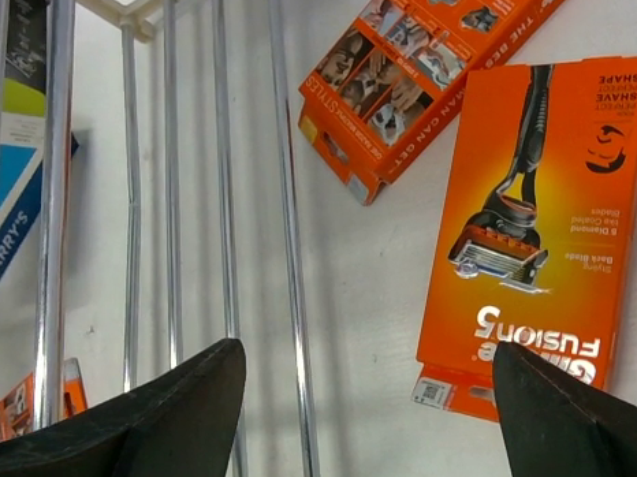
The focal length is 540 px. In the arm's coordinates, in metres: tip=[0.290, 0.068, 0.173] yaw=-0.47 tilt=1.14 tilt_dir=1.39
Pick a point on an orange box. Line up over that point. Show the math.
Orange box: at (455, 11)
Where the gripper would land: (526, 362)
Error right in the picture ≈ -0.024 m
Error up in the picture ≈ 0.209 m
Picture right, in the arm's axes = (cos(yaw), sin(yaw)) = (cos(-0.47), sin(-0.47)) = (0.892, -0.453)
Picture up, in the arm's axes = (-sin(yaw), cos(yaw)) = (0.453, 0.892)
Move = error right × picture right + error up × picture up = -0.024 × (0.892, -0.453) + 0.209 × (0.453, 0.892) = (0.073, 0.197) m
Target = tip + move = (0.290, 0.068) + (0.073, 0.197) = (0.363, 0.265) m
Length of the move = √(0.073² + 0.197²) = 0.210 m
Lined up before the move (within 0.02 m)? 0.210 ≥ 0.02, so no
